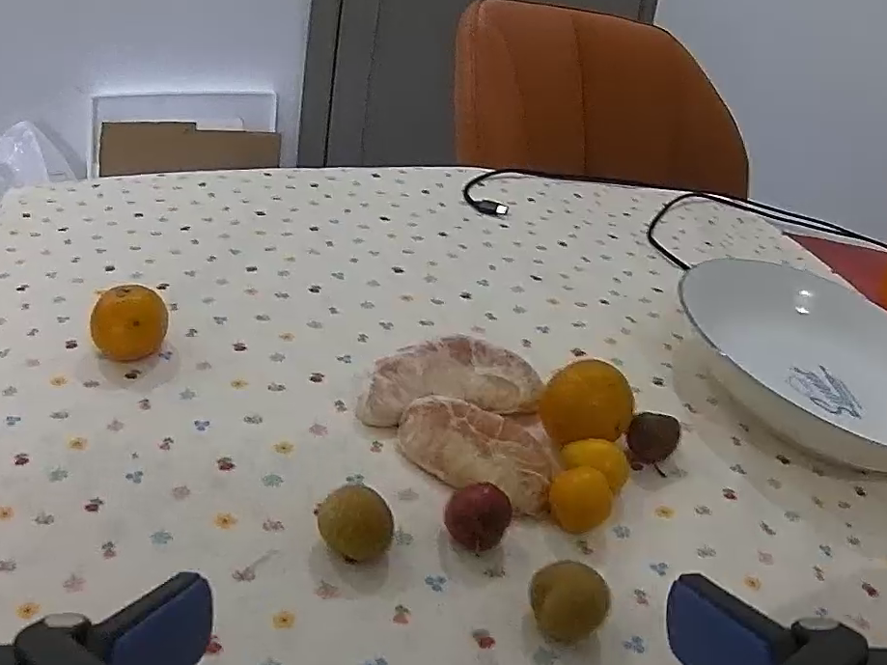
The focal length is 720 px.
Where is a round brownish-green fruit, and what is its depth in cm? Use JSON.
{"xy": [355, 521], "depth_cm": 24.4}
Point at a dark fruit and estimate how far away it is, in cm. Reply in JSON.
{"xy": [479, 512], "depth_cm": 25.6}
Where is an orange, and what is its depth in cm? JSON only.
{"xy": [130, 317], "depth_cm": 31.3}
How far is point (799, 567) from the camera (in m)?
0.275
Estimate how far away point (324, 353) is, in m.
0.356
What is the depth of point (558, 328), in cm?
40.9
